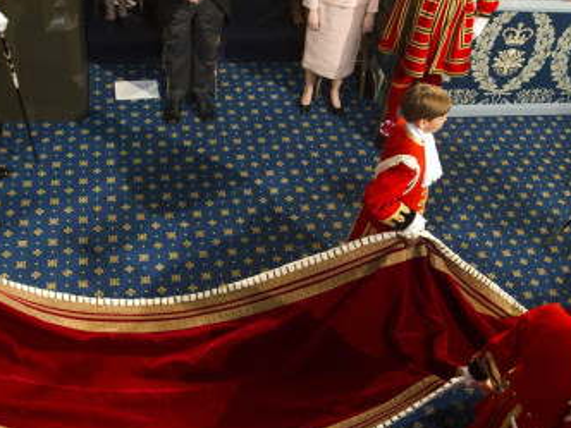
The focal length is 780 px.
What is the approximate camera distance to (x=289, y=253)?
14.2 feet

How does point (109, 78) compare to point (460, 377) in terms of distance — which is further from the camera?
point (109, 78)

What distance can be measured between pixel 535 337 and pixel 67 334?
1.65m

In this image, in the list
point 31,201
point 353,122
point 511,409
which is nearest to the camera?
point 511,409

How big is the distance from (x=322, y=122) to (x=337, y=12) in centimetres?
78

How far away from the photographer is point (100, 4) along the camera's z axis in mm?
5947

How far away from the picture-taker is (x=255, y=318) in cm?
304

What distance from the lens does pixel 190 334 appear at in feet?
9.84

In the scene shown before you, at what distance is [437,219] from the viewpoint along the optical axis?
4.71m

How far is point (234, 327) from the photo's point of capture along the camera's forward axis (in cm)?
303

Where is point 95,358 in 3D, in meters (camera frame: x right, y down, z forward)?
(-0.69, 0.53, 2.86)

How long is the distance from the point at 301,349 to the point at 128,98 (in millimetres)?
2914

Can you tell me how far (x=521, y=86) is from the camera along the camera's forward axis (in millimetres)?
5451

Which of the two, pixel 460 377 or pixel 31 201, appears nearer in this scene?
pixel 460 377

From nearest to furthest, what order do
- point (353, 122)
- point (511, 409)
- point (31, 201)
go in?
point (511, 409)
point (31, 201)
point (353, 122)

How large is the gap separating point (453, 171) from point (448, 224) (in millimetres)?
557

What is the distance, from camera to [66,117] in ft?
16.7

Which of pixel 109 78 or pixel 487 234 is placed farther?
pixel 109 78

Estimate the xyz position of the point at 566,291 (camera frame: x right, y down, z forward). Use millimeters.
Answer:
(1579, 434, 4315)

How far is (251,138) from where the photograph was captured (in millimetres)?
5139

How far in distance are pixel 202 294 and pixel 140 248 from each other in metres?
1.20

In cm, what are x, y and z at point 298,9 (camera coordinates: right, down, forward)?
(10, -156, 592)

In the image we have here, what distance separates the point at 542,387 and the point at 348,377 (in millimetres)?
760
